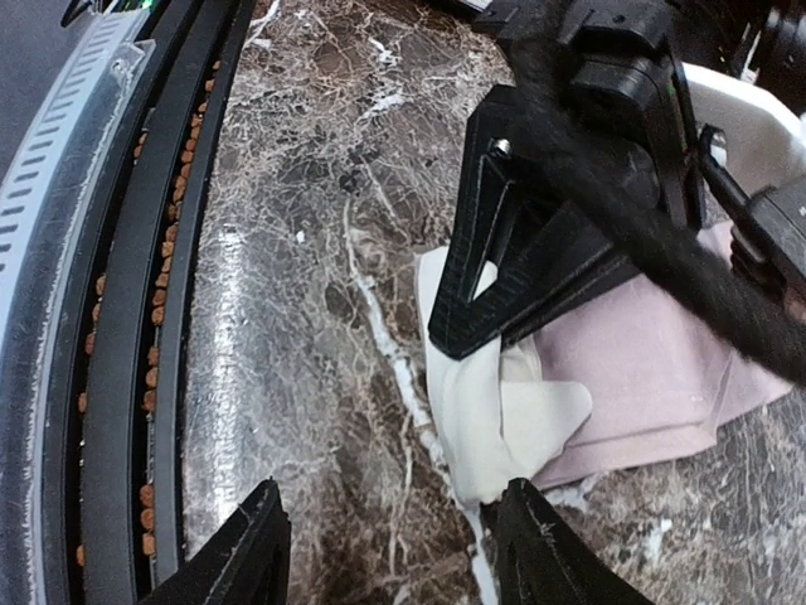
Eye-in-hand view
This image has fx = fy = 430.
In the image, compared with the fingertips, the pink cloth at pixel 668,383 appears higher.
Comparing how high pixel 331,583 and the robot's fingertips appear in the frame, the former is lower.
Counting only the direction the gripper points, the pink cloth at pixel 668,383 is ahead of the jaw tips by 2 inches.
